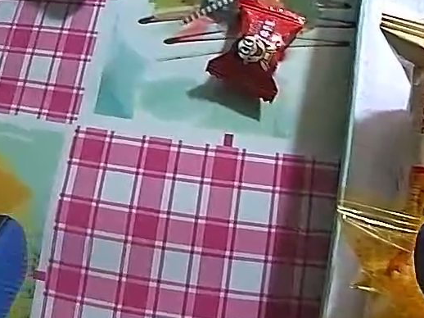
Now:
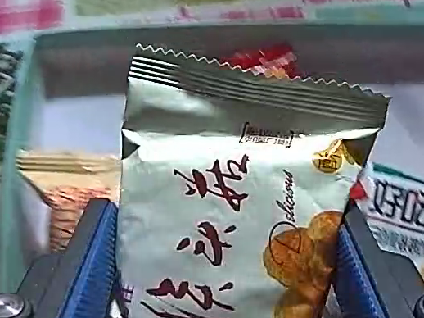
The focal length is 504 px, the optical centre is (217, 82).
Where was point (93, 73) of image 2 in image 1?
out of view
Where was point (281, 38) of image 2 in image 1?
out of view
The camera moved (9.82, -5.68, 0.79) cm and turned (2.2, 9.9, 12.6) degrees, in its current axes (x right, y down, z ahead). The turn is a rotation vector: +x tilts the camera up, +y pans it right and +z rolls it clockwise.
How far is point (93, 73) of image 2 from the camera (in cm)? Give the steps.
Same point in image 1: out of view, so can't triangulate
Depth by eye ≈ 22.7 cm
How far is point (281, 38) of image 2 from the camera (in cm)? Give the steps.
Same point in image 1: out of view, so can't triangulate
Depth by eye ≈ 22.5 cm
